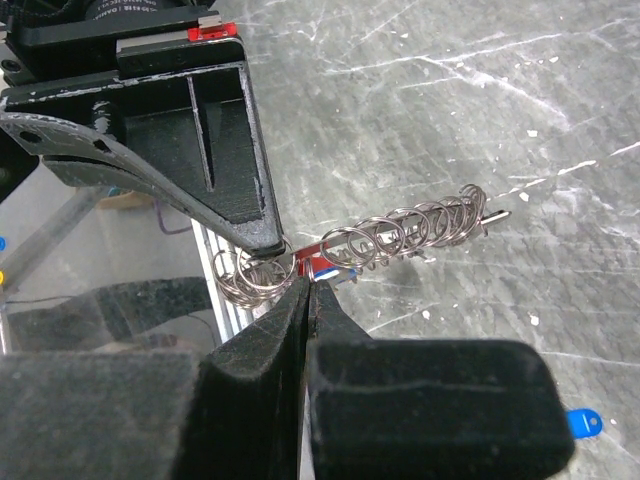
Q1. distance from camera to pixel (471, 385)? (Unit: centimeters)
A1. 4

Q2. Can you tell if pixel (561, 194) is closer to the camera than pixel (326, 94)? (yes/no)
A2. Yes.

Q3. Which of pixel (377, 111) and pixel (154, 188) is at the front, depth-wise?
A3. pixel (154, 188)

